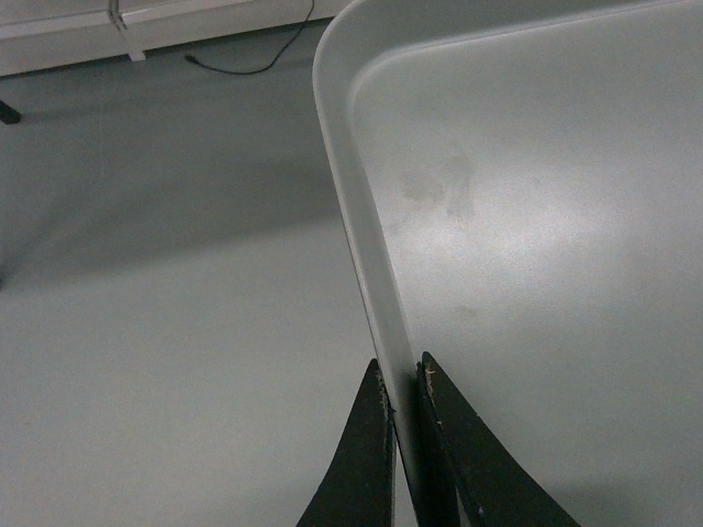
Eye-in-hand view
Seen from the camera, of the spot at (647, 401) and the spot at (539, 87) the further one is the spot at (539, 87).
In this image, the depth of the spot at (432, 359) is roughly 3.4 in.
The depth of the spot at (419, 57) exceeds that of the spot at (655, 432) by 1.1 in.
The distance separating the spot at (432, 359) and the spot at (633, 40) is roughly 4.7 in.
A string stretched from the spot at (655, 432) to the spot at (388, 65) would measure 4.8 in.
The distance from the camera to the spot at (633, 40) comes out to 5.2 in.
Looking through the camera, the spot at (388, 65) is about 5.2 in away.
As the crow flies, the spot at (419, 57) to the spot at (539, 87) is 1.4 in.
